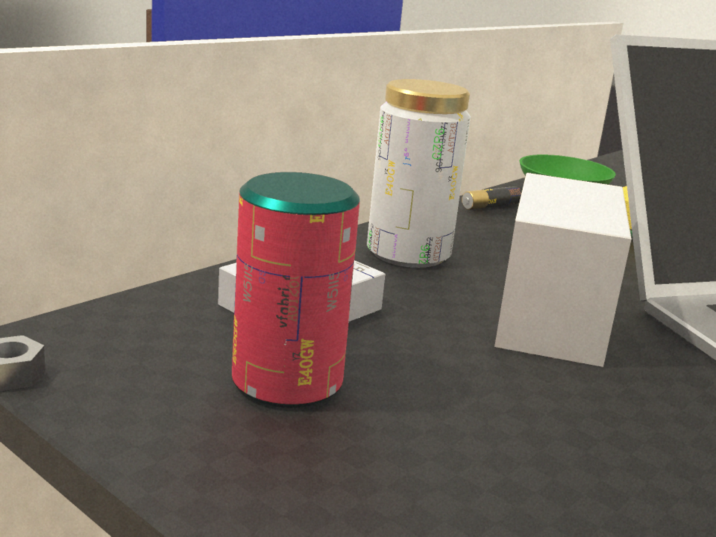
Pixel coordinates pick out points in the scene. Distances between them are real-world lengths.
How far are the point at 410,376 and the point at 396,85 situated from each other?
0.828ft

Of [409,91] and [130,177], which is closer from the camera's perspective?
[409,91]

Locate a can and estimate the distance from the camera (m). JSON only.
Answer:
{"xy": [293, 287], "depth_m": 0.461}

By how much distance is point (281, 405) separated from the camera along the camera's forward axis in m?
0.489

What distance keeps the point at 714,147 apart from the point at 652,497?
36.4cm

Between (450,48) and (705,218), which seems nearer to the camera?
(705,218)

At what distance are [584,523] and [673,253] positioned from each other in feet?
1.057

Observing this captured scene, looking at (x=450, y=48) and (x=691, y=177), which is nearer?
(x=691, y=177)

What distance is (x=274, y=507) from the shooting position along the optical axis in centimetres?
41.0

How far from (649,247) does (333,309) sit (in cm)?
31.0

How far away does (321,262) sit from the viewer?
1.508 ft

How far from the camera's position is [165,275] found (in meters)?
1.021

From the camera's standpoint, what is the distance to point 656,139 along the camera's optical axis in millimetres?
686

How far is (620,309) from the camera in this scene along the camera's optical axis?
671 mm

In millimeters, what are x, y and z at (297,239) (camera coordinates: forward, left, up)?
(451, 32, 15)

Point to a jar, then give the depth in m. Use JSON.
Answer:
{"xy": [418, 171], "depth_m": 0.677}

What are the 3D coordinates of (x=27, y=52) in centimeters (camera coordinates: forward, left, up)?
(80.9, 30.8, 20.1)

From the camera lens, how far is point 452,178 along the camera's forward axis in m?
0.689

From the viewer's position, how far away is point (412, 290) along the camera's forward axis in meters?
0.668
